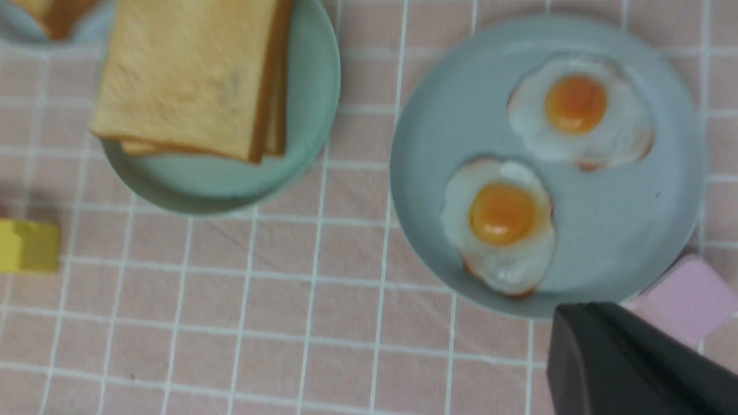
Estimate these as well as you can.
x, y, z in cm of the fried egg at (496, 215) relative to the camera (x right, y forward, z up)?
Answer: [7.2, 32.7, 0.1]
